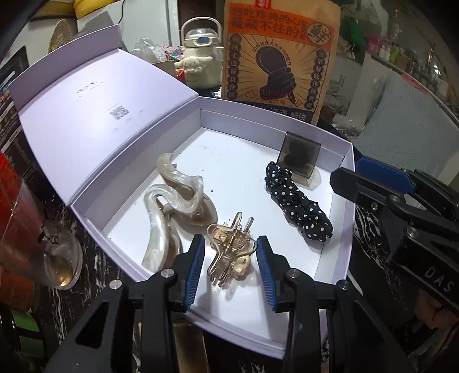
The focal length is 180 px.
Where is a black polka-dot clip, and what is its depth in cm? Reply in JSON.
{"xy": [305, 213], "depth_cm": 14.9}
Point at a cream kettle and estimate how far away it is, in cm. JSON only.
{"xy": [203, 53], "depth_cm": 29.2}
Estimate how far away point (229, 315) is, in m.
0.118
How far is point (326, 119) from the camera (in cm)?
136.7
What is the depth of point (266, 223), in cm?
16.8
